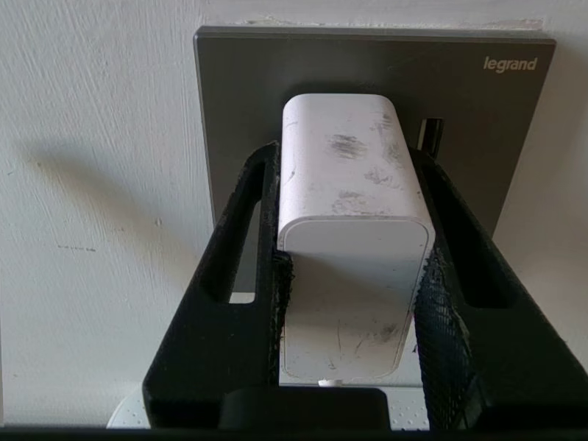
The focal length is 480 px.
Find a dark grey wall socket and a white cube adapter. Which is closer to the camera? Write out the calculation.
Dark grey wall socket: at (457, 77), depth ≈ 11.8 cm
White cube adapter: at (355, 224), depth ≈ 8.9 cm
Comparison: 8.9 < 11.8
Closer: white cube adapter
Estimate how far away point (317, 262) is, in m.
0.094
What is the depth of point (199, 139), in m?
0.137
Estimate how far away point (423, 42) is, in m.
0.114
